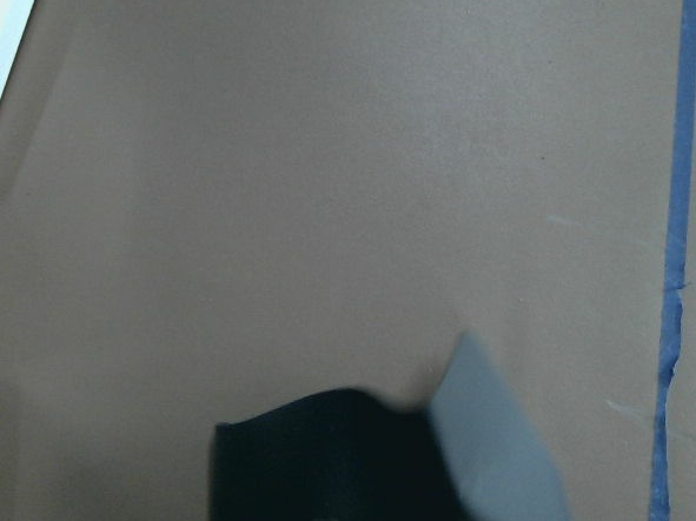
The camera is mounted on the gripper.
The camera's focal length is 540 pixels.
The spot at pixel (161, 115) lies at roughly 281 mm from the camera.
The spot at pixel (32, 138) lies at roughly 280 mm from the camera.
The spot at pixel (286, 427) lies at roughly 260 mm from the camera.
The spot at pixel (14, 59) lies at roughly 285 mm from the camera.
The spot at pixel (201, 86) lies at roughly 283 mm from the camera.
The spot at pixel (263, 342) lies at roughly 268 mm from the camera.
